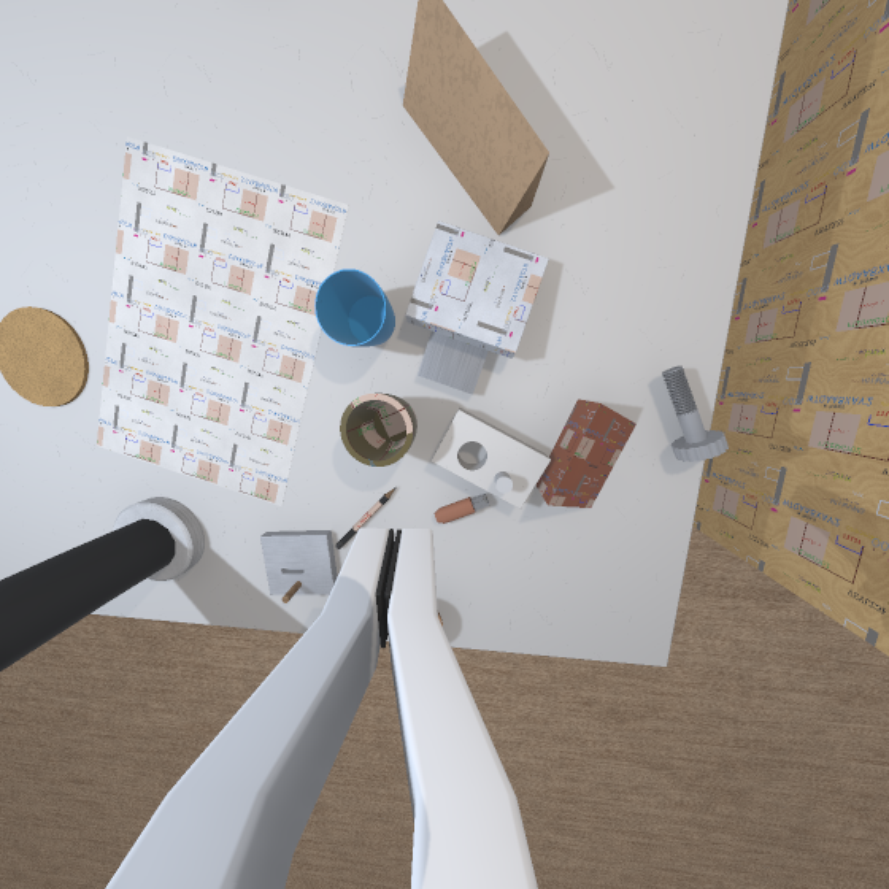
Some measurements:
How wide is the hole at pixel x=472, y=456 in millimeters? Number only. 27
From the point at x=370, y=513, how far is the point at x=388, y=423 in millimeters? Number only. 95
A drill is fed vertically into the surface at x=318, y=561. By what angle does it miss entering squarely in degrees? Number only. 0
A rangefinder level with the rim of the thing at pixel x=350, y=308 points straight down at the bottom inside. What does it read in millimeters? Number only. 56
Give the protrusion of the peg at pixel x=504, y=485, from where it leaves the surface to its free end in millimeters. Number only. 18
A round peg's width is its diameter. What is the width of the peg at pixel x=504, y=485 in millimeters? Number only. 15
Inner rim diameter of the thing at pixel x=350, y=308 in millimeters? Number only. 54
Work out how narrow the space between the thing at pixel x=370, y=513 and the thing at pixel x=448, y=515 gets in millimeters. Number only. 46
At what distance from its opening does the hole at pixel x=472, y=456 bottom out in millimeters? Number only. 25
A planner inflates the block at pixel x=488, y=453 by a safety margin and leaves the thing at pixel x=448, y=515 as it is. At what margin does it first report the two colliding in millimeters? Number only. 9
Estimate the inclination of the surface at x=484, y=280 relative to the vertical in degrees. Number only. 78
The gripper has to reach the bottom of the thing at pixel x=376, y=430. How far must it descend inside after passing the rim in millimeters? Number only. 58
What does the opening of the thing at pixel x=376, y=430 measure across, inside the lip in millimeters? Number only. 49
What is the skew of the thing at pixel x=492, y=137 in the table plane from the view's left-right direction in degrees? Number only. 51
